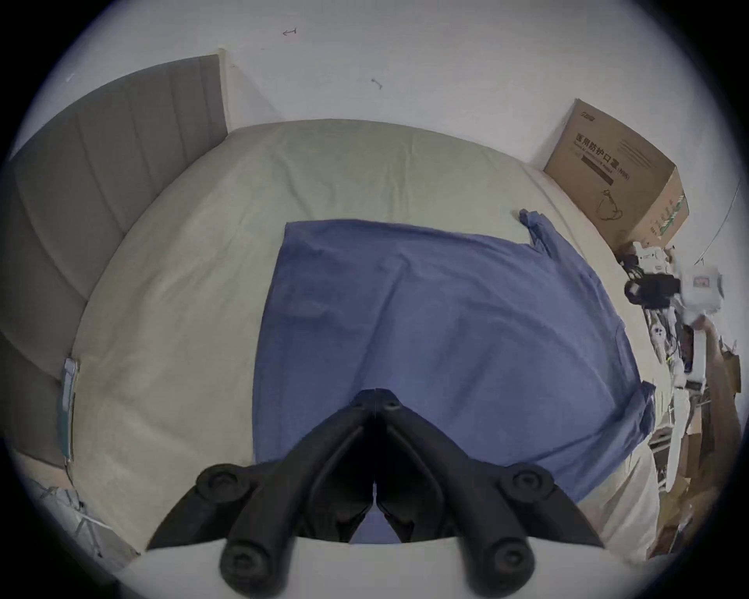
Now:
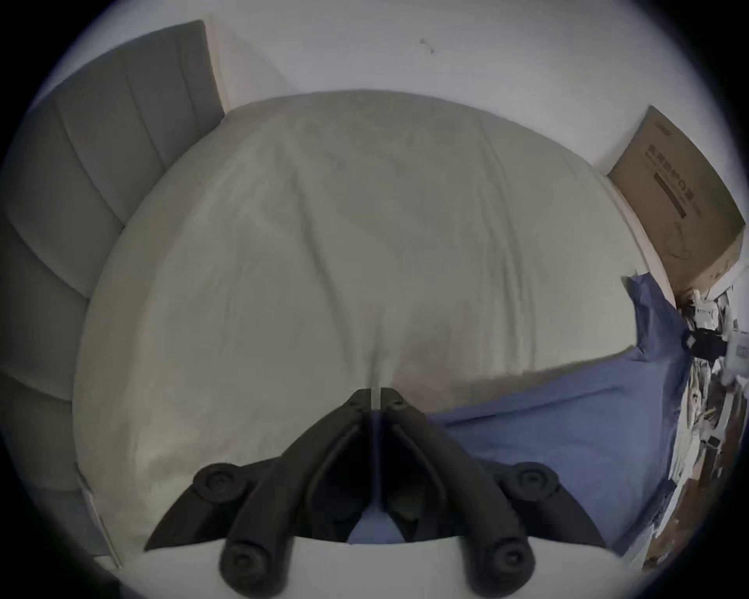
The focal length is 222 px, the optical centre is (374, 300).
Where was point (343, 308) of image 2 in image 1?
[310, 207]
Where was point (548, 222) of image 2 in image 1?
[444, 181]
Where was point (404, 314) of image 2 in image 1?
[339, 208]
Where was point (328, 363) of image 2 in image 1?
[300, 223]
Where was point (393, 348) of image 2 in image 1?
[332, 218]
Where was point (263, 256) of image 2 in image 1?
[270, 193]
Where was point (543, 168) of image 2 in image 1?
[457, 158]
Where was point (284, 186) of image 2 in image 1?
[281, 168]
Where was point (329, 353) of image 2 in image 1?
[301, 220]
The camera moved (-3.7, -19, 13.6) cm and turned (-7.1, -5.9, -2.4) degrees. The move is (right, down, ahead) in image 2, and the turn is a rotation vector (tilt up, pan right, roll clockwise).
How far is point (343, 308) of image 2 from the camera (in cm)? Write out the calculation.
In image 1: (310, 207)
Lens distortion: too large to triangulate
Estimated depth ≈ 16.3 cm
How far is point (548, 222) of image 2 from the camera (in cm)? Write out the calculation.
In image 1: (444, 181)
Lens distortion: too large to triangulate
Estimated depth ≈ 23.2 cm
